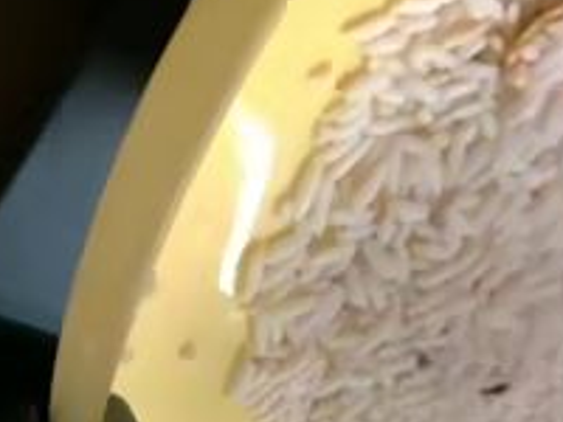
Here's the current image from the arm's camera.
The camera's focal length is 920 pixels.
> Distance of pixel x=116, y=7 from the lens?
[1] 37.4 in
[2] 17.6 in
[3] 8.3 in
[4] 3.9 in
3
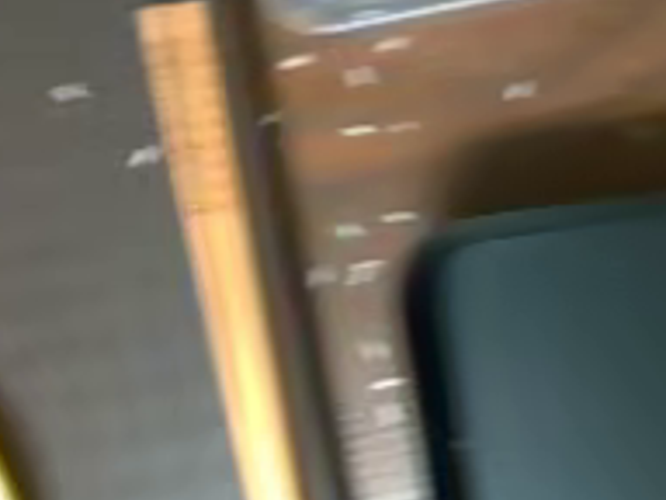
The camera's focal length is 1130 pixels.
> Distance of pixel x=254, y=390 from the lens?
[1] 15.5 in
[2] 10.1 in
1
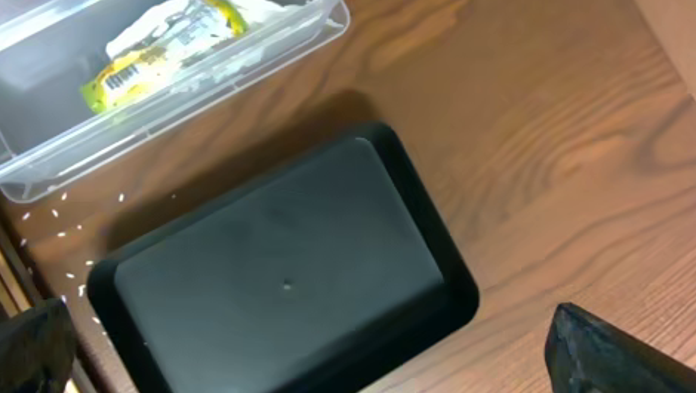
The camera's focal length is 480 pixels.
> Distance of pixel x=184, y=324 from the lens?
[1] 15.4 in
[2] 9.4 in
1
